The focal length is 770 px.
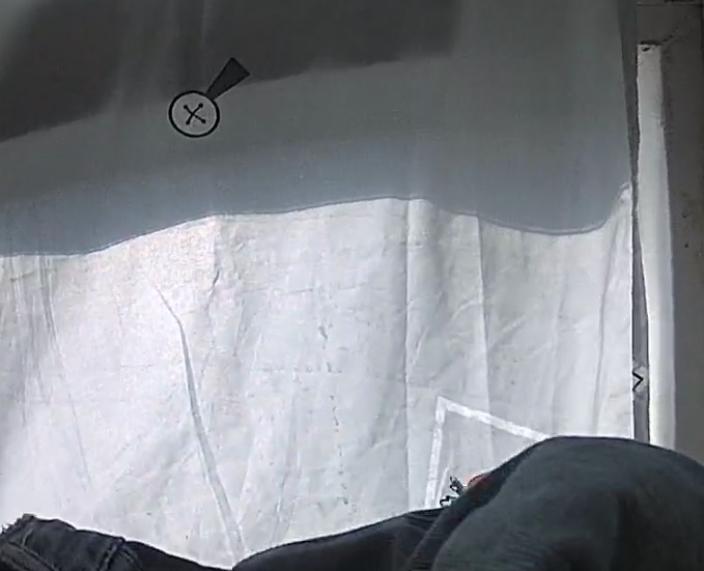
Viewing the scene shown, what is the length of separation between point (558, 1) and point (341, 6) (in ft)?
0.361

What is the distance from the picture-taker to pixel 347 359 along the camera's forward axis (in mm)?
429

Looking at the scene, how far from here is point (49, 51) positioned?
420mm

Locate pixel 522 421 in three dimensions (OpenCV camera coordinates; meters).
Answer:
(0.088, 0.070, 0.391)

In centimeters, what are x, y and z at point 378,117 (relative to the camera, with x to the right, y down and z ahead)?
(1.2, -8.7, 39.3)

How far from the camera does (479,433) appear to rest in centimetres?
40.3

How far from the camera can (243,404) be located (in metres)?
0.454

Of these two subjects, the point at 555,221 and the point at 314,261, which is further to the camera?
the point at 314,261

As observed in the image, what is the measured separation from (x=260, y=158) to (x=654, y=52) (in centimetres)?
21.2

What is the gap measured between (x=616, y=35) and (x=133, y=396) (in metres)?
0.345

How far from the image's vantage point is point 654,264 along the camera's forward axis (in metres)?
0.374

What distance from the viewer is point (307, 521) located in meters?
0.460

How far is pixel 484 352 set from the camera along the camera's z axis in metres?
0.393

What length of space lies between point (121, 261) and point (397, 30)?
0.203 meters

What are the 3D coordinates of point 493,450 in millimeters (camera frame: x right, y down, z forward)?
(75, 88, 401)

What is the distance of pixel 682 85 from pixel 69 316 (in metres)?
0.373

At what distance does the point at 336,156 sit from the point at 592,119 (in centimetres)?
13.2

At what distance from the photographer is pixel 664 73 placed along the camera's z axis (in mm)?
360

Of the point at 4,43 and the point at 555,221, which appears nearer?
the point at 555,221

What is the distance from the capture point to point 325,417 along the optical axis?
442 mm

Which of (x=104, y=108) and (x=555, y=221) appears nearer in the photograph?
(x=555, y=221)
